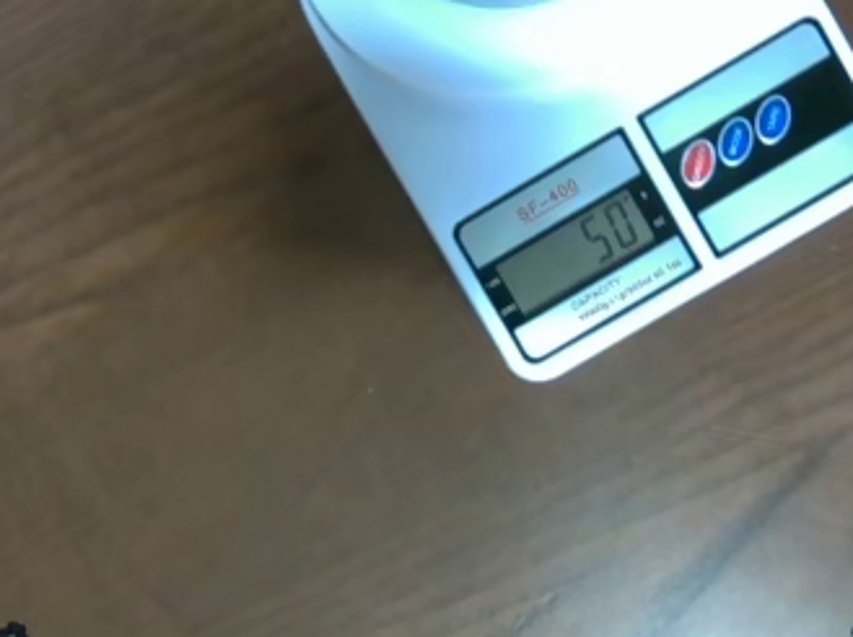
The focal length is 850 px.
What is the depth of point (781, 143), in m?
0.280
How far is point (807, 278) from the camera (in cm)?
29.5
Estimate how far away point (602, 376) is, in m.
0.300
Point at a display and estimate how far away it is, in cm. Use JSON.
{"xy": [602, 234], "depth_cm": 28.4}
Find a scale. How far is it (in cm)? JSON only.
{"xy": [615, 97], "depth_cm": 28.1}
